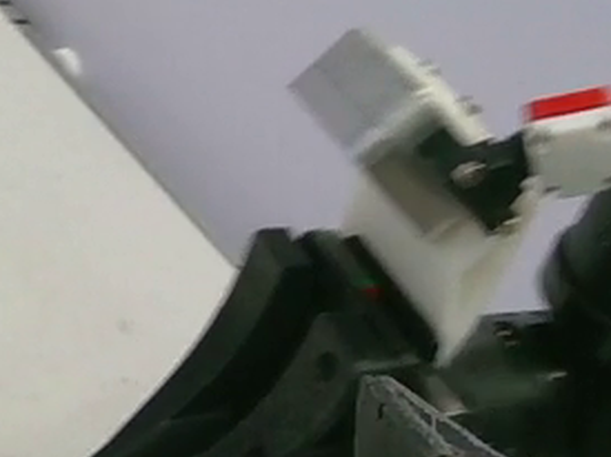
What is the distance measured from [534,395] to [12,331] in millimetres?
394

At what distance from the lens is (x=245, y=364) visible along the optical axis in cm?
26.7

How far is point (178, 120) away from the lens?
921 mm

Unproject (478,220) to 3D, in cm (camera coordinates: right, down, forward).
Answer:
(3.8, -0.1, 22.0)

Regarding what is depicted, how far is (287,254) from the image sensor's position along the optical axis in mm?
262

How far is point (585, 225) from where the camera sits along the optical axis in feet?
0.906

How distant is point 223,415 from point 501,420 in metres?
0.076

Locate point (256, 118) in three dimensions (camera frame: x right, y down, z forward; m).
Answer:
(-0.047, -0.099, 0.887)

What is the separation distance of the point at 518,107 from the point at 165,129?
332 millimetres

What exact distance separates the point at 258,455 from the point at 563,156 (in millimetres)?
104

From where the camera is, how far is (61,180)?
750 millimetres

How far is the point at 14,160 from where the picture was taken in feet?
2.382

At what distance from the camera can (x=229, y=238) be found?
91.2 centimetres

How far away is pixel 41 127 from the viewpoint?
79.1cm

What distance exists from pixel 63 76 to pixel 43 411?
0.453 metres

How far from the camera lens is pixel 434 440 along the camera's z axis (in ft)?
0.369

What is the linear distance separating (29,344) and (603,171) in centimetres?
43.6

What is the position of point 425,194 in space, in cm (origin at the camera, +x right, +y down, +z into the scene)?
(2.6, -0.7, 22.1)
